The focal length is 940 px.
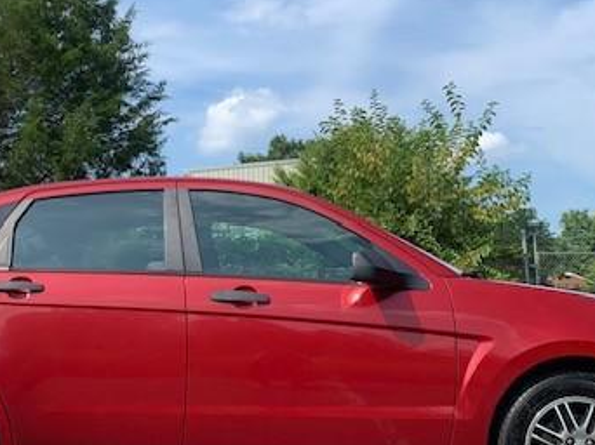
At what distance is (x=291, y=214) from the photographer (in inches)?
185

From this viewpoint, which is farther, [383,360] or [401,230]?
[401,230]

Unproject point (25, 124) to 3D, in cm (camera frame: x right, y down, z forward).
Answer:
(-501, -180, 1684)

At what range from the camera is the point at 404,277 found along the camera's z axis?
449 centimetres

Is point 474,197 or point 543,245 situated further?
point 543,245

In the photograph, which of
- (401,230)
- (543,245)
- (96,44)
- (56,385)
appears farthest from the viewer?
(96,44)

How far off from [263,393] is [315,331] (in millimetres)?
371

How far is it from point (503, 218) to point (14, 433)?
9.67 meters

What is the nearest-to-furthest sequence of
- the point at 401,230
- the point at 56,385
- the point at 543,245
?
the point at 56,385
the point at 401,230
the point at 543,245

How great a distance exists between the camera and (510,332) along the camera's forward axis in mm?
4437

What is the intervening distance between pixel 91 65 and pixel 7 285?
14192mm

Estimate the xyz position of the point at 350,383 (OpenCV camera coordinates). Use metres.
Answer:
(0.24, 0.73, 4.35)

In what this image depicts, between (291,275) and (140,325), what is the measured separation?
0.75 metres

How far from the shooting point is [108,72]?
18115 millimetres

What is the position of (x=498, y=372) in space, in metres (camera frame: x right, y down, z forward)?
(0.91, 0.68, 4.41)

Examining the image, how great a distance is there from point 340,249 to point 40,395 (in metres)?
1.57

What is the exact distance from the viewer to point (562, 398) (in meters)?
4.44

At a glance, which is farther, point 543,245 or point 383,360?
point 543,245

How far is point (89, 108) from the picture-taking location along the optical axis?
17.4 metres

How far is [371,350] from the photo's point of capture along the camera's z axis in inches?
172

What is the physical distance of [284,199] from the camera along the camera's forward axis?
475 cm

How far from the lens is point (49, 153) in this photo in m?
17.0

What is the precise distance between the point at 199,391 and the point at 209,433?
0.64ft
